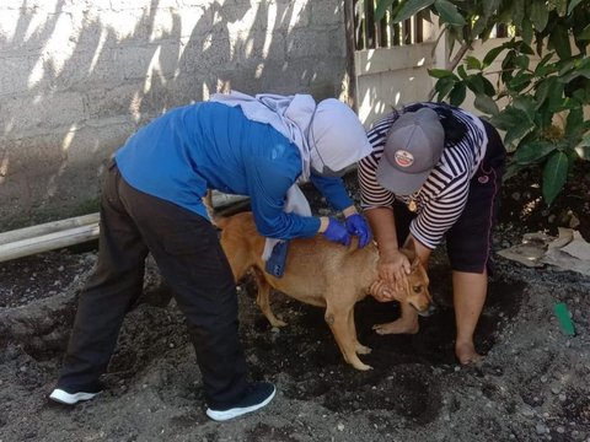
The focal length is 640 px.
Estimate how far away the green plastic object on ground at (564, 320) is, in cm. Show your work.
Endpoints: (558, 302), (571, 335)
True span ≈ 21.0 cm
Apparent span = sqrt((571 - 558)^2 + (335 - 302)^2) = 35 px
Distance from the camera = focal length * true span / apparent span = 640 * 21.0 / 35 = 384.0 cm
